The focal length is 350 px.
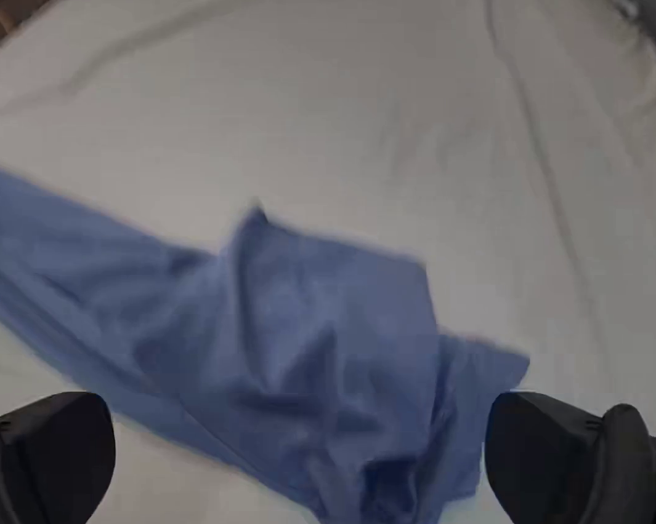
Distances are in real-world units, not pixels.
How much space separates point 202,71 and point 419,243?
36.0 centimetres

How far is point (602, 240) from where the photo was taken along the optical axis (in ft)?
0.864

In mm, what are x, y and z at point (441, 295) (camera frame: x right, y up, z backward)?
(83, -25, -250)

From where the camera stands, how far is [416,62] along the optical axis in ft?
1.274

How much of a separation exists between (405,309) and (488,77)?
0.333 meters

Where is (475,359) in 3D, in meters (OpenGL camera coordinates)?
(0.100, -0.067, -0.221)

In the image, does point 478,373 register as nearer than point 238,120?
Yes

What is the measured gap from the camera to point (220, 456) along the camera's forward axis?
20.2 cm

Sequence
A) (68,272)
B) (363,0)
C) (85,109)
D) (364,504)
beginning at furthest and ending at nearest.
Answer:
(363,0), (85,109), (68,272), (364,504)

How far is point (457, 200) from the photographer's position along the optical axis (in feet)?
0.943

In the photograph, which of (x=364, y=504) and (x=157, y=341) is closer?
(x=364, y=504)

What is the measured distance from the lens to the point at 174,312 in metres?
0.236

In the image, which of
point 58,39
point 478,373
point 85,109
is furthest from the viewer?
point 58,39

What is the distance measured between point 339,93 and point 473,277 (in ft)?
0.803

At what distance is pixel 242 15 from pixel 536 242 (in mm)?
548

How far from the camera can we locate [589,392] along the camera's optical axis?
20.6 cm

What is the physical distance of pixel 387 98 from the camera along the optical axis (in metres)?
0.353

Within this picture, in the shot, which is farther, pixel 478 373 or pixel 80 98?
pixel 80 98

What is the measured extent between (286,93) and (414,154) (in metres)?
0.164

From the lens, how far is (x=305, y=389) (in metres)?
0.212

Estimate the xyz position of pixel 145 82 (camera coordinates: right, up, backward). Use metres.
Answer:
(-0.251, 0.248, -0.398)

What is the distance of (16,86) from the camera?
1.500 feet

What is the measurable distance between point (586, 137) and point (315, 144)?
0.319m
